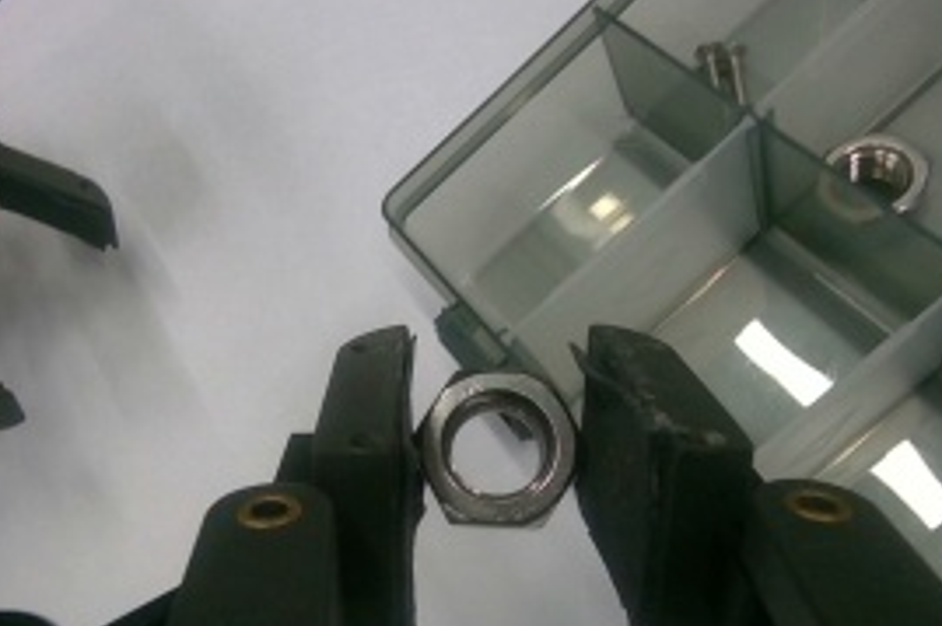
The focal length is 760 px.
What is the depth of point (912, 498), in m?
0.147
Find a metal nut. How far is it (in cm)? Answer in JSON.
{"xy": [513, 396], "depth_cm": 9.7}
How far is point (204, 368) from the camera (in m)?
0.240
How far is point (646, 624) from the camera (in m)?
0.082
